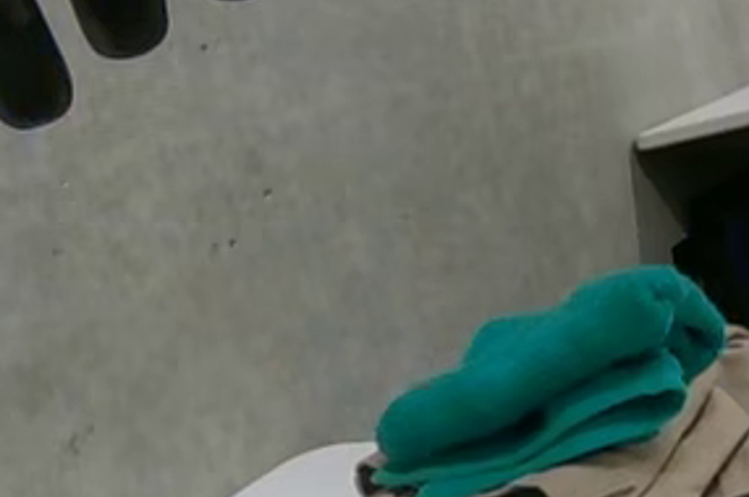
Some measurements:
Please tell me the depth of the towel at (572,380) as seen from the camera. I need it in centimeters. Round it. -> 58cm.
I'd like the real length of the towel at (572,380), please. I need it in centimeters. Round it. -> 22cm.
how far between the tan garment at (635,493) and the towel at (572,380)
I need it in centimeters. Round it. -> 7cm.
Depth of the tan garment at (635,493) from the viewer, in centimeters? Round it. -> 58cm.
